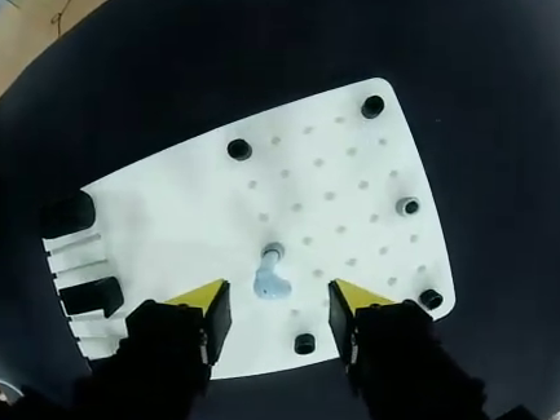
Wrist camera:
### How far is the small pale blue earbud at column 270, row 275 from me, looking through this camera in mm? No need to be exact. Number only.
126

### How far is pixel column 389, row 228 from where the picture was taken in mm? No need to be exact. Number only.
149

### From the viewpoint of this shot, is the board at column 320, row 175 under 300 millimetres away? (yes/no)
Yes.

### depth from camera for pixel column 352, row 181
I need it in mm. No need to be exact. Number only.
150

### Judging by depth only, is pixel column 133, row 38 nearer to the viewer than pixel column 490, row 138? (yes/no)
No.

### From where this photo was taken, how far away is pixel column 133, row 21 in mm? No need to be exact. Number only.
168

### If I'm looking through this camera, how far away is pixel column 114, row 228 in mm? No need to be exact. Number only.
165

